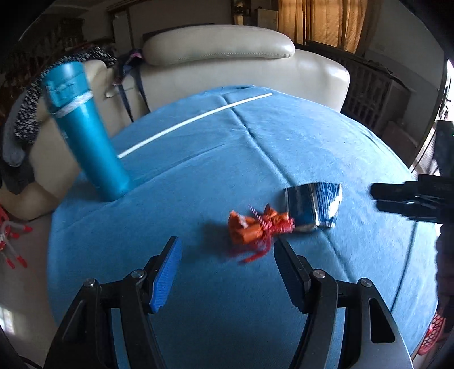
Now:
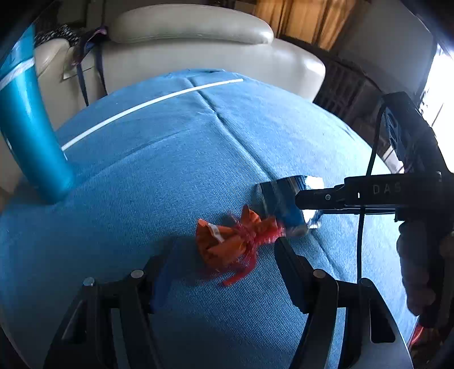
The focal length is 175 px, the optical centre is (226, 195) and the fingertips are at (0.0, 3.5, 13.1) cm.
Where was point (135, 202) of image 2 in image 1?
[182, 200]
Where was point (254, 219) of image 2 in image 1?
[273, 215]
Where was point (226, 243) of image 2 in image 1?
[249, 229]
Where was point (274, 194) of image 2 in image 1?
[296, 198]
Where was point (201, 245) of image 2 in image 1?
[231, 230]
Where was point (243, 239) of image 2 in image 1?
[262, 227]
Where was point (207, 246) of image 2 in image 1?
[235, 231]
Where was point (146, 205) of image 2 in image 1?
[190, 202]
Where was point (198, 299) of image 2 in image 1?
[221, 275]
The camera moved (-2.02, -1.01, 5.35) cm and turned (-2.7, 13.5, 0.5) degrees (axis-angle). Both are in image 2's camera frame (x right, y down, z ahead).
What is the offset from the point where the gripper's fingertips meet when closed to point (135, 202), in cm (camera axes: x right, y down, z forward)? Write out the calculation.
In image 1: (182, 200)
Lens distortion: large, but it has little effect on this depth
Without the rotation = (182, 200) rotated by (2.7, -13.5, -0.5) degrees = (134, 192)
Parallax in y = 192 - 202 = -10 px
Pixels from centre = 192 - 195 = -3 px
Depth = (focal length * move down - pixels from centre * move ahead) / parallax = (175 * (-1.01) - (-3) * 5.35) / (-10) = (-176.75 - (-16.05)) / (-10) = -160.7 / (-10) = 16.1 cm
Right of the camera ~ -9.3 cm
Down from the camera ~ 0.7 cm
Offset = (right, down, depth) - fingertips = (-9.3, 0.7, 16.1) - (0.0, 3.5, 13.1) = (-9.3, -2.8, 3.0) cm
Would closing now pinch that exact spot? no
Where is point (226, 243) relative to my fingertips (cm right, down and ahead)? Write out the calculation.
In image 1: (249, 229)
Lens distortion: small
Without the rotation = (249, 229) rotated by (2.7, -13.5, -0.5) degrees = (208, 220)
Parallax in y = 220 - 243 = -23 px
Pixels from centre = 220 - 195 = 25 px
Depth = (focal length * move down - pixels from centre * move ahead) / parallax = (175 * (-1.01) - 25 * 5.35) / (-23) = (-176.75 - 133.75) / (-23) = -310.5 / (-23) = 13.5 cm
Right of the camera ~ 0.0 cm
Down from the camera ~ 3.9 cm
Offset = (right, down, depth) - fingertips = (0.0, 3.9, 13.5) - (0.0, 3.5, 13.1) = (0.0, 0.4, 0.4) cm
Would closing now pinch that exact spot? yes
